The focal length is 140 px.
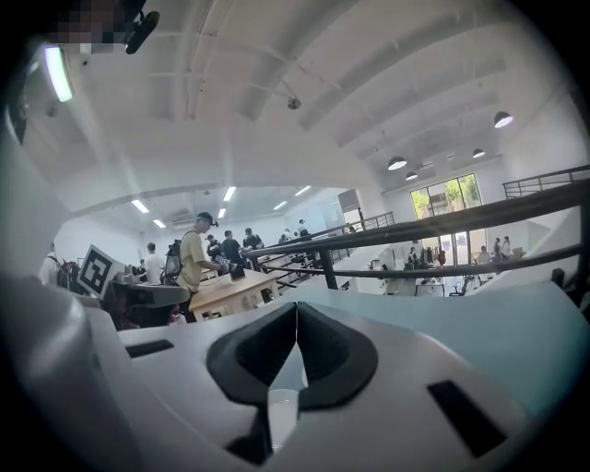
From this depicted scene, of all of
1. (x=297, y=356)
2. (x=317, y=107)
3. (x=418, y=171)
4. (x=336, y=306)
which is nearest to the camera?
(x=297, y=356)

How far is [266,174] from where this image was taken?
2.612 meters

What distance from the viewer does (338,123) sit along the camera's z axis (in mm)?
3165

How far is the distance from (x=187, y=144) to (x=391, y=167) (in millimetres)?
4599

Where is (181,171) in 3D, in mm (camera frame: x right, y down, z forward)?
(-1779, -994, 1668)

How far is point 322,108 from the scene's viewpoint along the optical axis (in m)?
2.613

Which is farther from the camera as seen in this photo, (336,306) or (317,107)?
(317,107)

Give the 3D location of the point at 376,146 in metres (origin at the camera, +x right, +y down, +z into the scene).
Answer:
(2.837, -3.174, 4.048)

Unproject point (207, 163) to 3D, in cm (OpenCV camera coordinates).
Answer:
(-147.0, -119.1, 192.9)

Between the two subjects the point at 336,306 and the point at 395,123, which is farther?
the point at 395,123

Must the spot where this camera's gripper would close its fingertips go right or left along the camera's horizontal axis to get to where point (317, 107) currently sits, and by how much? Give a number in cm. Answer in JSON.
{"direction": "right", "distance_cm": 50.0}

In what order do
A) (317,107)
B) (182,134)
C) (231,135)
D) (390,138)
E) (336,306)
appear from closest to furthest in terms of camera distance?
1. (336,306)
2. (182,134)
3. (231,135)
4. (317,107)
5. (390,138)

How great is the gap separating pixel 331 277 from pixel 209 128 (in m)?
3.039

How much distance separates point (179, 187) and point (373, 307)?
8.537 feet

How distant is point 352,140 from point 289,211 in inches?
151.47

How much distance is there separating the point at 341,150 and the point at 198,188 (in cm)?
449.6

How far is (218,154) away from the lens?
6.688ft

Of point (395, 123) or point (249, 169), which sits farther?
point (395, 123)

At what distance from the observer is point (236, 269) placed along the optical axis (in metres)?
1.706

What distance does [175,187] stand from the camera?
1640mm

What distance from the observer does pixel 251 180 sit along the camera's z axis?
2.410 metres

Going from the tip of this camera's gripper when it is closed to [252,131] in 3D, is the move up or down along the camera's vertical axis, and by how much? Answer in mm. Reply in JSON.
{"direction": "up", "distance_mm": 2209}

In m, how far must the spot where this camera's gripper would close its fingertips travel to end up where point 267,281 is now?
1.291

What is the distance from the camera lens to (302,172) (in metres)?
3.205

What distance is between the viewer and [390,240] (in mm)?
580

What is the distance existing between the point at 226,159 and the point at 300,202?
424.9 centimetres

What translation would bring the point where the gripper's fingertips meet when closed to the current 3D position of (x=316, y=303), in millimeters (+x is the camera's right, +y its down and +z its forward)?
(102, 273, 514)
